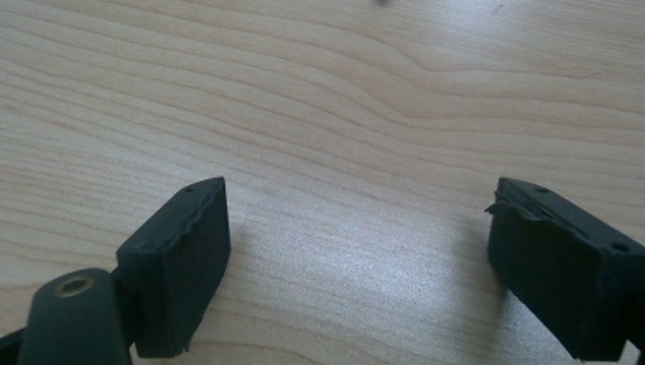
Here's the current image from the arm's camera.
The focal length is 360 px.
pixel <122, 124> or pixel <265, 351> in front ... Pixel <265, 351>
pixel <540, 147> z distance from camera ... 12.1 cm
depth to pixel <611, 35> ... 14.7 cm
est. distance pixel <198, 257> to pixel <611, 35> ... 18.2 cm
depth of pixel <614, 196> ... 11.1 cm
